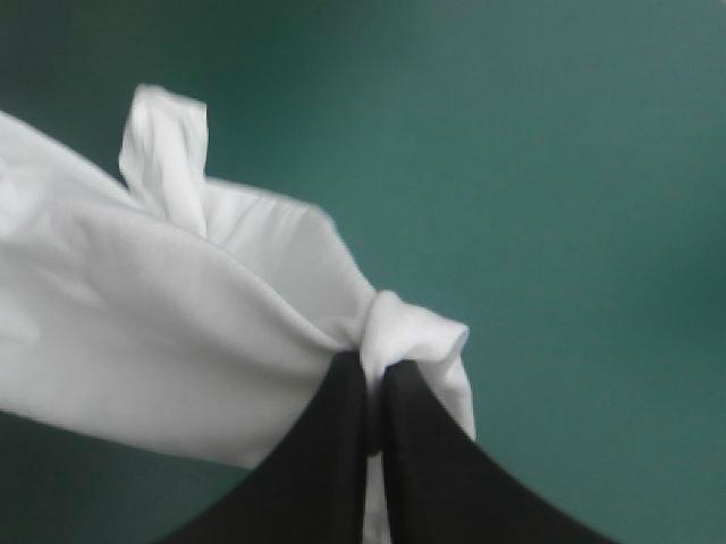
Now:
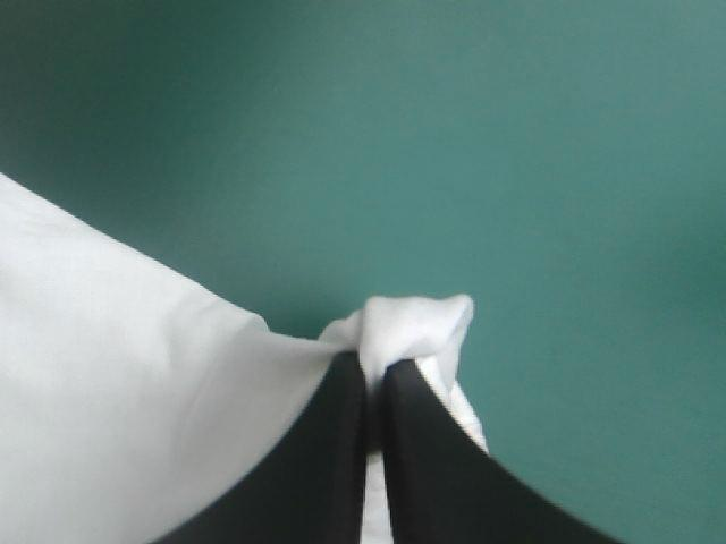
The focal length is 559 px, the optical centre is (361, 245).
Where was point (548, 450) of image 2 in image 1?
[434, 278]
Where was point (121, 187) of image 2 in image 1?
[221, 146]
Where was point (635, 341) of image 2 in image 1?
[485, 227]
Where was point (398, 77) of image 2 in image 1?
[355, 95]
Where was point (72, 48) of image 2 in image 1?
[199, 85]
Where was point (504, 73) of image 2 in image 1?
[412, 92]
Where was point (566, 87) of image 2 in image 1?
[446, 99]
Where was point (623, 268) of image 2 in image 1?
[478, 190]
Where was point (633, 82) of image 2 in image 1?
[485, 95]
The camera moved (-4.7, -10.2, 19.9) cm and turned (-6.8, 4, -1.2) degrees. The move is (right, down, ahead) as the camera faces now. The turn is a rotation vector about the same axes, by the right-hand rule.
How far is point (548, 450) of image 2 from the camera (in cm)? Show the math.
Match in image 1: (434, 278)
Lens distortion: small
Corrected for the turn = (434, 278) rotated by (6.8, -4, 1.2) degrees = (395, 213)
Shift in y = 213 - 450 = -237 px
Pixels from centre = 213 - 245 = -32 px
Depth = (focal length * move down - pixels from centre * move ahead) / shift = (559 * (-10.2) - (-32) * 19.9) / (-237) = (-5701.8 - (-636.8)) / (-237) = -5065 / (-237) = 21.4 cm
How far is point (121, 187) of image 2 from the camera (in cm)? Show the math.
Match in image 1: (221, 146)
Lens distortion: small
Corrected for the turn = (221, 146) rotated by (6.8, -4, 1.2) degrees = (177, 69)
Shift in y = 69 - 187 = -118 px
Pixels from centre = 69 - 245 = -176 px
Depth = (focal length * move down - pixels from centre * move ahead) / shift = (559 * (-10.2) - (-176) * 19.9) / (-118) = (-5701.8 - (-3502.4)) / (-118) = -2199.4 / (-118) = 18.6 cm
